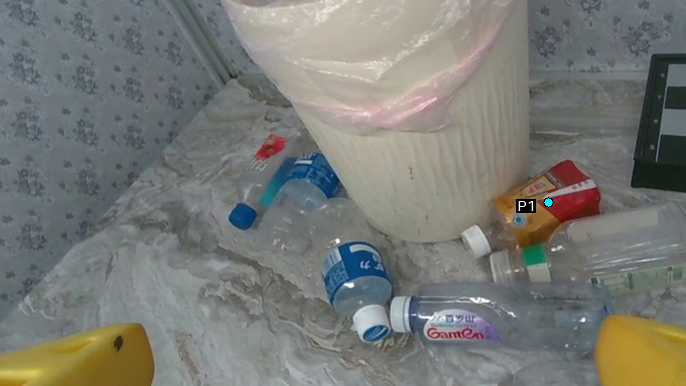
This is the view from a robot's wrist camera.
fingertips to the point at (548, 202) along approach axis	30.0 centimeters
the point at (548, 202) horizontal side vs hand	right
